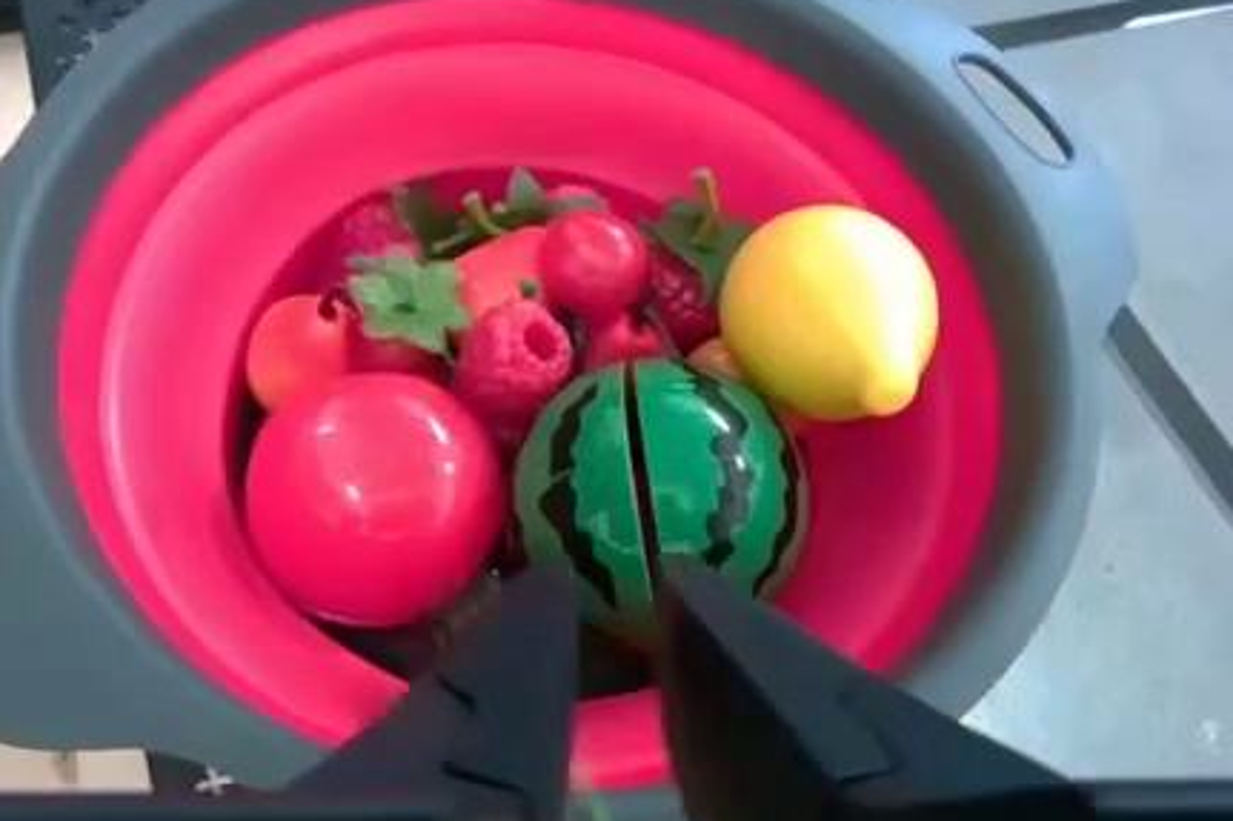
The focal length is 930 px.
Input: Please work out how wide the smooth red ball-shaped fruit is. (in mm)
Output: around 52 mm
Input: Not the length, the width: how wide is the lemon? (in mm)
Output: around 43 mm
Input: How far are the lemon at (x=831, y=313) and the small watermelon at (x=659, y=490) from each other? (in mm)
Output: around 51 mm
